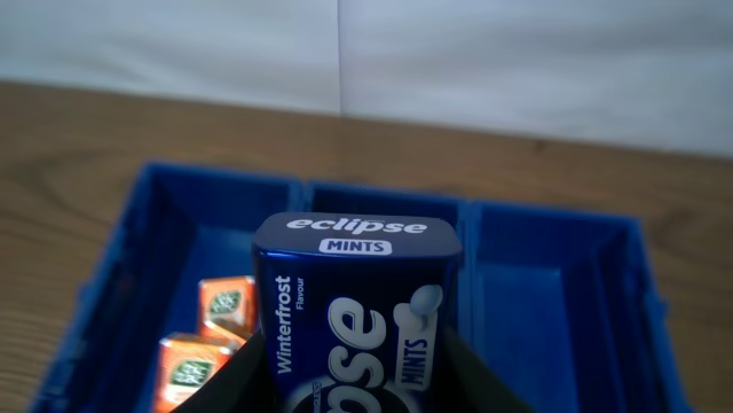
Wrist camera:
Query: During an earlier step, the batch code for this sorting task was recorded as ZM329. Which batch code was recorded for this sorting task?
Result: ZM329
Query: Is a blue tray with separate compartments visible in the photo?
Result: Yes, it is visible.
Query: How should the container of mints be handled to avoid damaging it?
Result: Grip its sides firmly but gently.
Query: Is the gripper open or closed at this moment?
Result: Closed around an object.
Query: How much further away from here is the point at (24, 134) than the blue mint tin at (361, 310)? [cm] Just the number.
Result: 27.2
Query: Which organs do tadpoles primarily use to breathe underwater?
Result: Tadpoles primarily use gills to breathe underwater.
